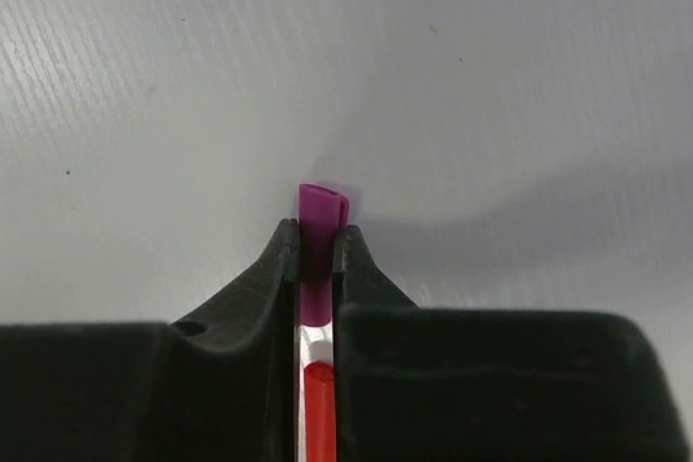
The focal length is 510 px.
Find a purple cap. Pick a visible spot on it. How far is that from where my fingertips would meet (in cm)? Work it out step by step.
Where the fingertips would meet: pixel (335, 230), depth ≈ 14.9 cm
Purple cap: pixel (323, 208), depth ≈ 14.6 cm
Ahead = object depth − fingertip depth = 14.6 − 14.9 = -0.3 cm
Right of the fingertips ≈ -0.3 cm
Down from the fingertips ≈ -0.7 cm
Straight-line distance = √(ahead² + right² + down²) = √((-0.3)² + (-0.3)² + (-0.7)²) = 0.8 cm
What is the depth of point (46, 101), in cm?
15.0
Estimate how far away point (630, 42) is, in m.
0.136
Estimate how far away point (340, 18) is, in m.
0.140
